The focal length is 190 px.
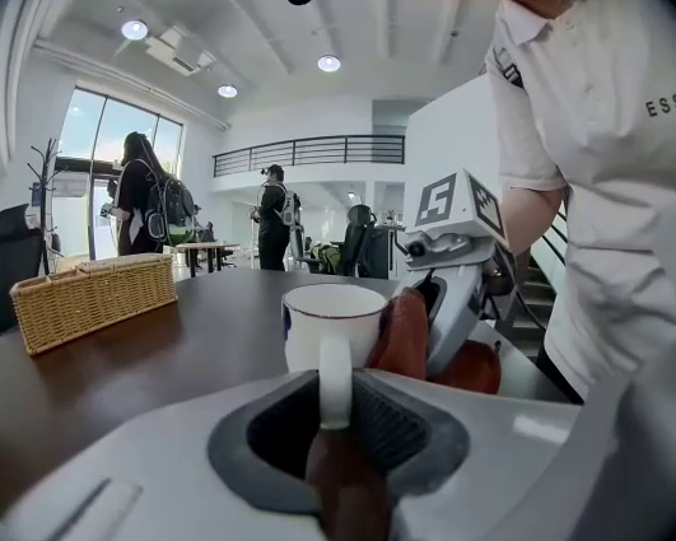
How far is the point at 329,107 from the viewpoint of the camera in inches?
166.65

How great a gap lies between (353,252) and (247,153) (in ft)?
17.154

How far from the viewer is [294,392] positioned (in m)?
0.079

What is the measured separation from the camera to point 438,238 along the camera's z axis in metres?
0.183

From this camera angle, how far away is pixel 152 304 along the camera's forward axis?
28.1 centimetres

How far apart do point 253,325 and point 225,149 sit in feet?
22.188

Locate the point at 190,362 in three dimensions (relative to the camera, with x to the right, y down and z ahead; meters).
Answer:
(-0.169, 0.105, 0.172)

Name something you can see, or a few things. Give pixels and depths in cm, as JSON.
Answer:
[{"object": "cloth", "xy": [405, 335], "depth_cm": 10.6}, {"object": "mug", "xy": [332, 321], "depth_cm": 11.6}]

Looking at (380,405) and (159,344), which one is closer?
(380,405)

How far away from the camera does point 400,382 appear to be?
8.3cm

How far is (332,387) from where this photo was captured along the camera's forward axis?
0.097 meters

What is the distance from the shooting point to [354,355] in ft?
0.379

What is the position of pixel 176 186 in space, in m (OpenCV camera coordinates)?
(-0.991, -0.529, 0.910)

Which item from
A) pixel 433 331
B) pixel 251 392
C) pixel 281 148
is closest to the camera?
pixel 251 392

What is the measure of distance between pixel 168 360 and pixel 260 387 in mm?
188

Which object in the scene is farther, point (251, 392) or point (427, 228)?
point (427, 228)

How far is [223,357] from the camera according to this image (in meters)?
0.194

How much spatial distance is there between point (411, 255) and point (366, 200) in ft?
15.967
